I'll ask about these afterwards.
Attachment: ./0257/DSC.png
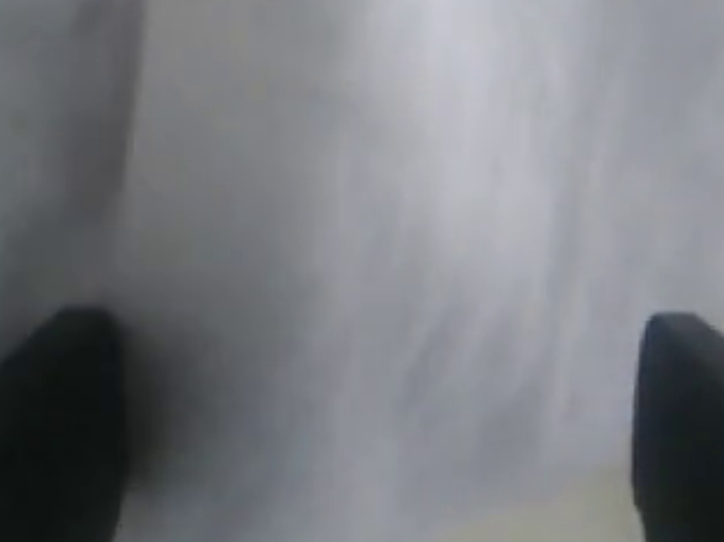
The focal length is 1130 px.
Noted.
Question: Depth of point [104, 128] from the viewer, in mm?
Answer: 126 mm.

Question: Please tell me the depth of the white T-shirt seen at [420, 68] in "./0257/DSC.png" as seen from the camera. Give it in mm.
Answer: 137 mm.

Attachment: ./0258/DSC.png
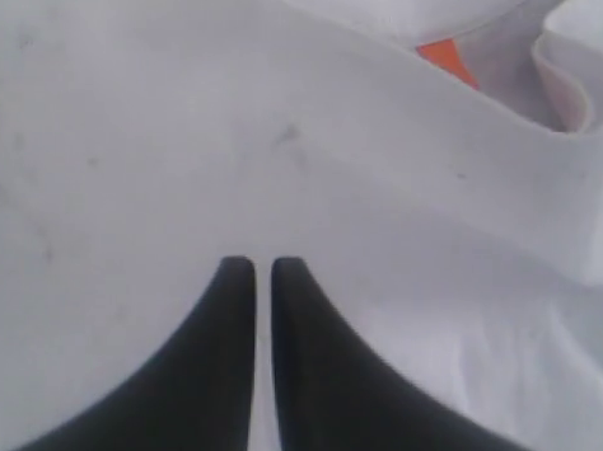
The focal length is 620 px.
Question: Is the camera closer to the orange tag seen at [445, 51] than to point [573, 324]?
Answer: Yes.

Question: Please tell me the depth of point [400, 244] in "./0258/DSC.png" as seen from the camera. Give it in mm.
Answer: 217 mm.

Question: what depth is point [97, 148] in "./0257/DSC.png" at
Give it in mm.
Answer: 127 mm.

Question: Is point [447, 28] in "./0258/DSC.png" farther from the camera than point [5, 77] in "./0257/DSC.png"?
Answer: Yes.

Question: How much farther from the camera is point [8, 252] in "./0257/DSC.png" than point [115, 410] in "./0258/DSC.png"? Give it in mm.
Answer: 53 mm.

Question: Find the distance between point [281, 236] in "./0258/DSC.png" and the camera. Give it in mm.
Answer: 198 mm.

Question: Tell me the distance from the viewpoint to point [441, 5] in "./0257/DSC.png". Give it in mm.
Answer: 135 mm.

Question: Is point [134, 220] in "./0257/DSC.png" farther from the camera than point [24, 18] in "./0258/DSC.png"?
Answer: No.

